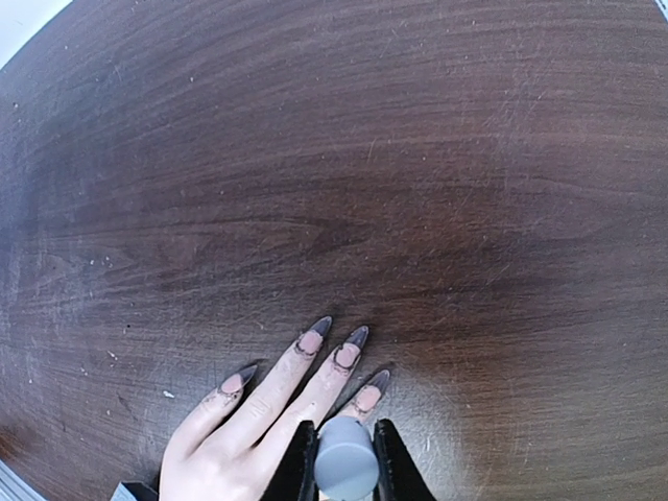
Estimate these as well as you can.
range the grey brush cap at (x=347, y=470) to the nails at (x=344, y=355): 3.4 inches
far object point (x=501, y=130) vs the grey brush cap at (x=347, y=470): Point (x=501, y=130)
camera-to-nails at (x=344, y=355) distance: 6.0 inches
camera range to point (x=487, y=342): 6.1 inches
larger camera distance point (x=49, y=299) or point (x=456, y=394): Point (x=49, y=299)
depth of point (x=351, y=217): 7.1 inches
